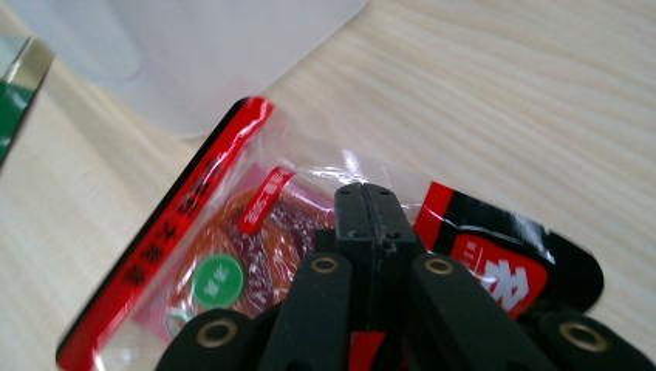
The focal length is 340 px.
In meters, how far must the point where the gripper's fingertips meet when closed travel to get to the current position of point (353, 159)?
0.037

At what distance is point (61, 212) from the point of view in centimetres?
14.3

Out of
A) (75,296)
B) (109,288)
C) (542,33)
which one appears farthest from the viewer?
(542,33)

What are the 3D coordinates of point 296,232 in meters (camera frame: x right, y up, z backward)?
(-0.010, -0.015, -0.105)

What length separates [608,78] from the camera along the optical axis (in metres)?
0.155

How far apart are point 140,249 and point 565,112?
0.187 meters

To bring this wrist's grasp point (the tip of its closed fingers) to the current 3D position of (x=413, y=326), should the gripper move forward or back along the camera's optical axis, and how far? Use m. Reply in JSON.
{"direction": "back", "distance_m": 0.042}

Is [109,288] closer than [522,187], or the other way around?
[109,288]

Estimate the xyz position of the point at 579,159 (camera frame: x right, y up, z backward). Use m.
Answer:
(0.107, 0.011, -0.141)

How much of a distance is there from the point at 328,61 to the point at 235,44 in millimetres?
56

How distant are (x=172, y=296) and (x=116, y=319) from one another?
1.8 cm

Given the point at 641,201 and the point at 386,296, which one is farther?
the point at 641,201

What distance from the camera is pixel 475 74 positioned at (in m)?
0.160

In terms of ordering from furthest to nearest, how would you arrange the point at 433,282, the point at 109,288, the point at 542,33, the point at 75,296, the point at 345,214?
the point at 542,33, the point at 75,296, the point at 109,288, the point at 345,214, the point at 433,282

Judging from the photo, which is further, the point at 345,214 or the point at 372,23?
the point at 372,23

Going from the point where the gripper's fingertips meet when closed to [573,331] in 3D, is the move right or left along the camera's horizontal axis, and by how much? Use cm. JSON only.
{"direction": "right", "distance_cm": 3.1}

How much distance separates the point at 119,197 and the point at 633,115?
0.227m

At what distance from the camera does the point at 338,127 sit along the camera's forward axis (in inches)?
6.04

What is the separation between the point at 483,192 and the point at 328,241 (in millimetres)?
83

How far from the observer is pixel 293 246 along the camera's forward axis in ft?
0.340

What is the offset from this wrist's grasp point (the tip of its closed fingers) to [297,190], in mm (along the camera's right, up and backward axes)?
(-19, 5, -2)

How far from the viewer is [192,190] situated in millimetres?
123

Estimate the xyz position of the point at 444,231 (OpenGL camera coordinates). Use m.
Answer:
(0.035, -0.014, -0.101)

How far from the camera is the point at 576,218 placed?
0.436ft

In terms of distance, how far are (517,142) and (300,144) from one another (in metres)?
0.094

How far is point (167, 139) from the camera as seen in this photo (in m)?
0.154

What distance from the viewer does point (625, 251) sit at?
0.127 meters
